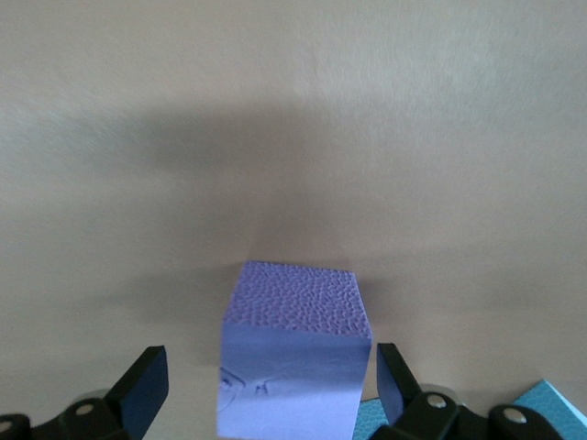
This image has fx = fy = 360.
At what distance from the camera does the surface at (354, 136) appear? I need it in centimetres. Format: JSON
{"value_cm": 16.8}
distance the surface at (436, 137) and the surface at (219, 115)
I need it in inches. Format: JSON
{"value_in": 4.0}
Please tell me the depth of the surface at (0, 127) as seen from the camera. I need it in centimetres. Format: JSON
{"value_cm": 17.3}
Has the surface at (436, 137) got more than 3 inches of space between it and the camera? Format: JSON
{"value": true}
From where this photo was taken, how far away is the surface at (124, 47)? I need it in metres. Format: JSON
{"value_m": 0.160}
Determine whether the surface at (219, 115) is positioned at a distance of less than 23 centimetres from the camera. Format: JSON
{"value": true}
